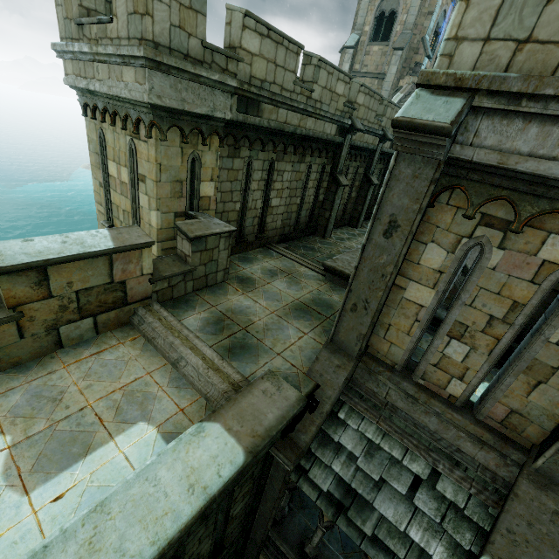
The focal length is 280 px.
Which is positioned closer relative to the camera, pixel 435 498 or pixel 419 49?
pixel 435 498

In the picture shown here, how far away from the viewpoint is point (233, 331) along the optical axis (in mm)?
5918

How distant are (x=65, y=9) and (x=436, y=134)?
27.5 feet

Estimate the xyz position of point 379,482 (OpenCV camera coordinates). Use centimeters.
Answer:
(170, 346, 476)

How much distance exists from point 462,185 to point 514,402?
308cm

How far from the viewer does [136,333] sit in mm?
5691

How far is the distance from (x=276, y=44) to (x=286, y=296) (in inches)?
245

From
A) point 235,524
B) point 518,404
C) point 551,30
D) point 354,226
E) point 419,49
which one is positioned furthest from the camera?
point 419,49

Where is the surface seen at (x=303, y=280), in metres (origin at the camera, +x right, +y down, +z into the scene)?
(0.74, 0.04, 8.55)

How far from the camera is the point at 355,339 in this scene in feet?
16.2

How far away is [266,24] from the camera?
630 cm

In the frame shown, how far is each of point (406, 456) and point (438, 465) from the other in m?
0.48

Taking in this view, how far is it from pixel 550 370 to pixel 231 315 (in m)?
5.36

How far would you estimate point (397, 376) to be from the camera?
15.6ft

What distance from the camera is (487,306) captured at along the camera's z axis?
12.5 ft

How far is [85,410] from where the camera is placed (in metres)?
4.16

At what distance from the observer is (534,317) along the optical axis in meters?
6.08

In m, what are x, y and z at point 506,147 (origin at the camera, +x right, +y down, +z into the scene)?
(2.50, -1.46, 3.08)

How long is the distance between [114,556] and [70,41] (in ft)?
31.1

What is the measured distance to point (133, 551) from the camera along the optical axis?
2525 mm

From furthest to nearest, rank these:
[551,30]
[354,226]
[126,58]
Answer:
[354,226]
[126,58]
[551,30]

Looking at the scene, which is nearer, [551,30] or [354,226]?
[551,30]
